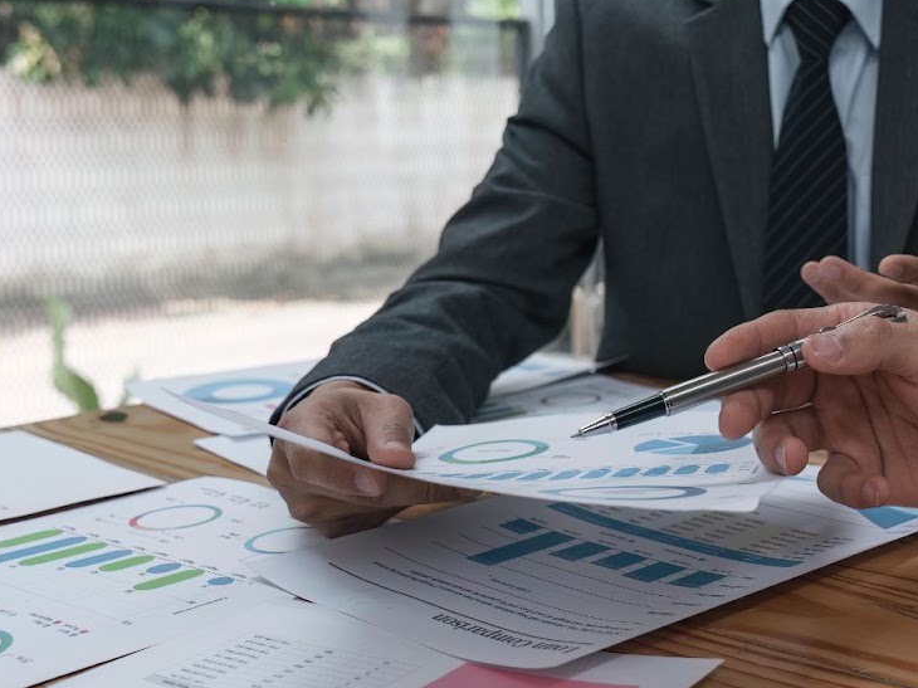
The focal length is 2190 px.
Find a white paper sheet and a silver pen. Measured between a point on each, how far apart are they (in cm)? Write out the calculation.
White paper sheet: pixel (581, 566), depth ≈ 80.3 cm
Silver pen: pixel (724, 376), depth ≈ 80.9 cm
Difference in the image plane ≈ 8.7 cm
Depth difference = 80.9 - 80.3 = 0.6 cm
Total distance = √(difference in the image plane² + depth difference²) = √(8.7² + 0.6²) = 8.7 cm
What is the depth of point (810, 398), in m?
0.861
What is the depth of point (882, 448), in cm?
85.3
